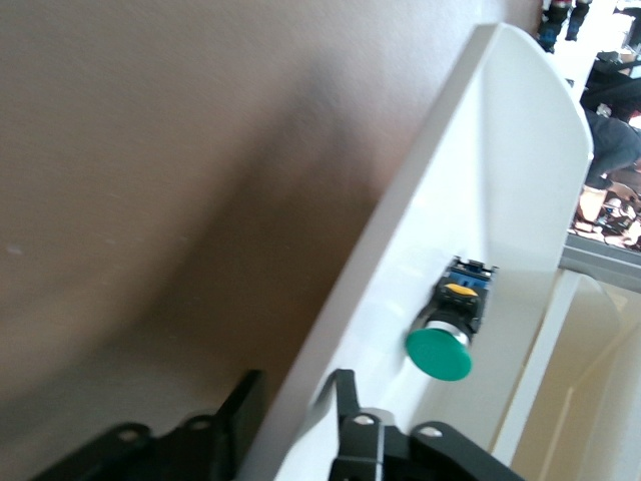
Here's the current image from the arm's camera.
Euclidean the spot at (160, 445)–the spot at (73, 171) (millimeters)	93
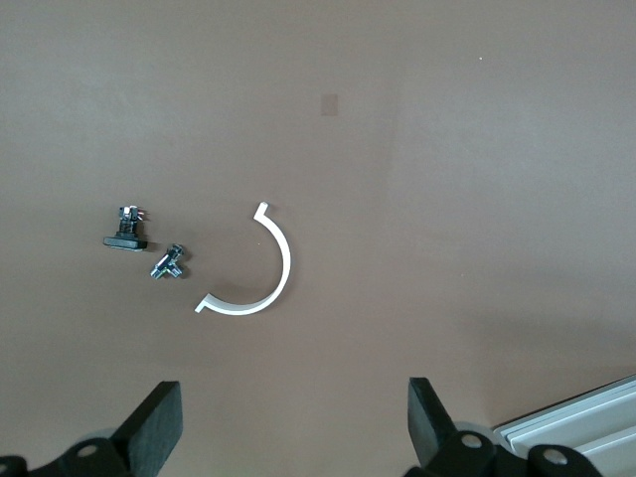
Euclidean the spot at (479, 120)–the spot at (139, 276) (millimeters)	553
